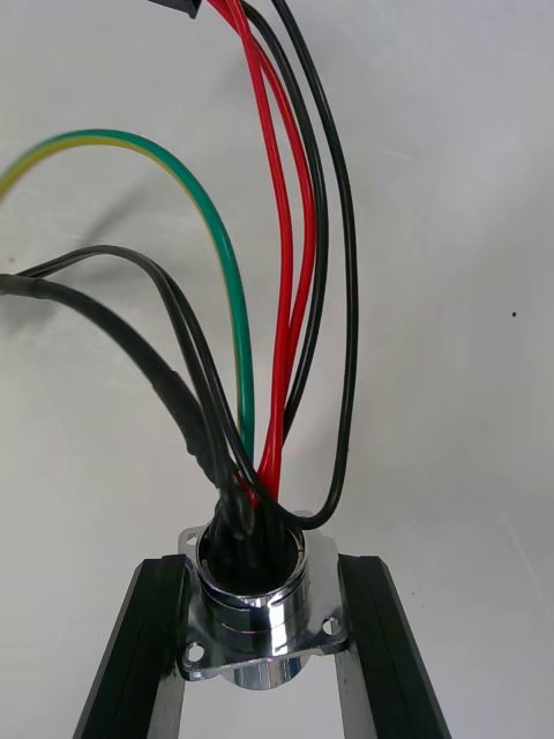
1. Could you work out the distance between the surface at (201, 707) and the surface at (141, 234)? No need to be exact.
About 18 centimetres
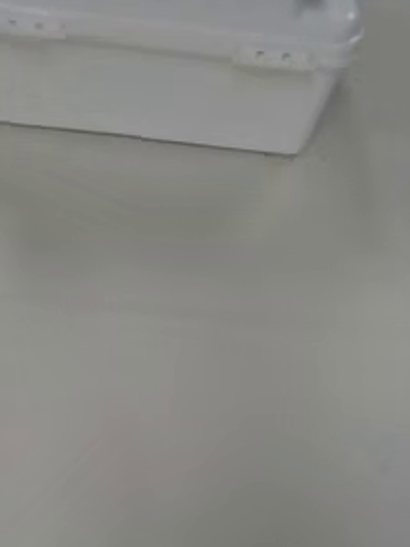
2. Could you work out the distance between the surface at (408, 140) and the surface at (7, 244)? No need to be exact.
About 31 centimetres
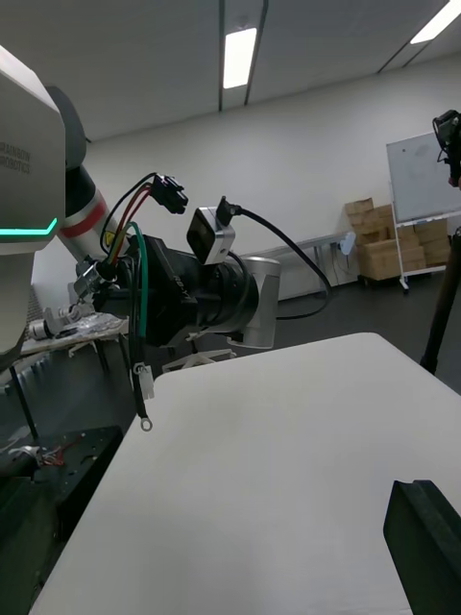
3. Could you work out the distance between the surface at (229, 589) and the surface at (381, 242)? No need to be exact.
About 494 centimetres
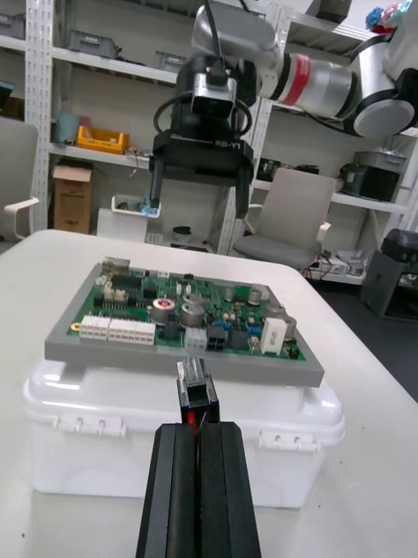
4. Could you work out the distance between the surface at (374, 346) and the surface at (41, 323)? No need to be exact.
About 217 centimetres
